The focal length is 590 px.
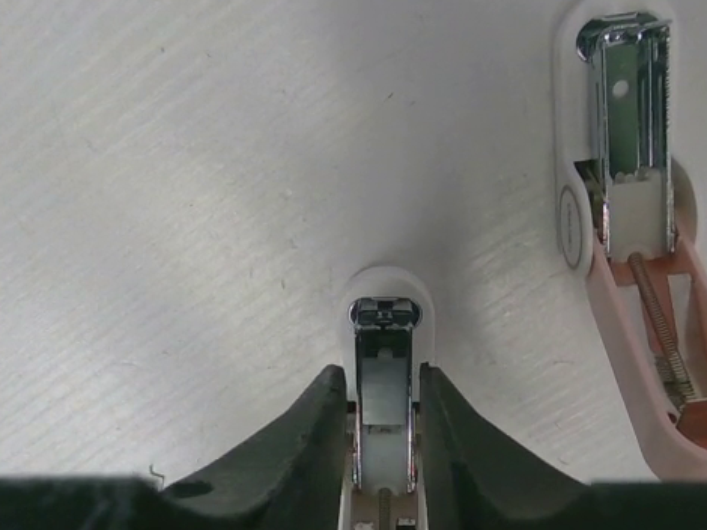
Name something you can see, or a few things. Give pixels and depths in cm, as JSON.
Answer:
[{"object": "stapler", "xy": [390, 295], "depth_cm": 15.8}]

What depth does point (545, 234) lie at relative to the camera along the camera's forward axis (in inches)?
6.14

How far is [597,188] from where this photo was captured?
0.135 metres

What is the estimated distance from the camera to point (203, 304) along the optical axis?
170mm

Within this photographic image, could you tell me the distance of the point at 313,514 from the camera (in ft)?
0.281

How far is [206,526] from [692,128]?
0.151 m

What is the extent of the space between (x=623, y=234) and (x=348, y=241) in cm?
7.0

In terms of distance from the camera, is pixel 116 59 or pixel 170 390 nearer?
pixel 116 59

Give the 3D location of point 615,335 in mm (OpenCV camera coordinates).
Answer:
(57, 15, 123)

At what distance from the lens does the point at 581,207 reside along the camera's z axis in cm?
13.5

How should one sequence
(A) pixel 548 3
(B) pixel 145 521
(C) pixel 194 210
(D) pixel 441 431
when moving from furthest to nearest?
1. (C) pixel 194 210
2. (A) pixel 548 3
3. (D) pixel 441 431
4. (B) pixel 145 521

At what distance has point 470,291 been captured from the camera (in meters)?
0.163

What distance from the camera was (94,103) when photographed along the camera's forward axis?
156 mm

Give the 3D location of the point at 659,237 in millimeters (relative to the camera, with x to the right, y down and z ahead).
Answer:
(71, -7, 132)

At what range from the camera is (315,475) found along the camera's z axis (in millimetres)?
88

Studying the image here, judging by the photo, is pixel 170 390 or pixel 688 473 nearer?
pixel 688 473

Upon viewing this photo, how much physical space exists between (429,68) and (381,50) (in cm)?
1.2

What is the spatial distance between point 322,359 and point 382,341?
2.9 cm
